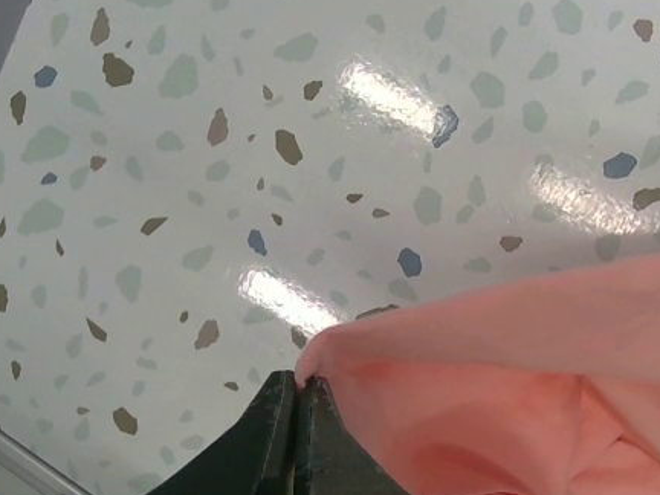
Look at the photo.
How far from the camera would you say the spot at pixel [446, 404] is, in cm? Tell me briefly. About 25.4 cm from the camera.
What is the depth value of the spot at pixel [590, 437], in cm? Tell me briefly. It's roughly 27.6 cm from the lens.
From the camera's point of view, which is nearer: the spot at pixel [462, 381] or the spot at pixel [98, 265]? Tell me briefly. the spot at pixel [462, 381]
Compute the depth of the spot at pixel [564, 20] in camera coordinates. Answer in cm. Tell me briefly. Depth: 30.1 cm.
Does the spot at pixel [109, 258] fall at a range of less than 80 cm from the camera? Yep.
